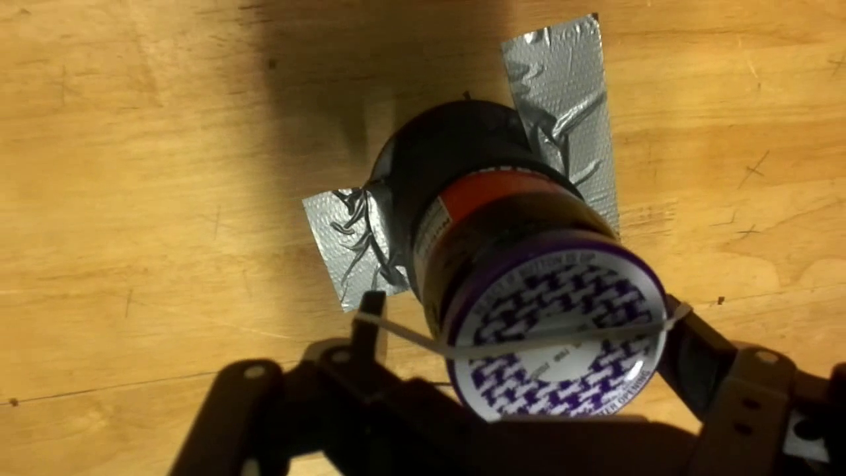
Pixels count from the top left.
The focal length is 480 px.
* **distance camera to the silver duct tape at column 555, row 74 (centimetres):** 23.9
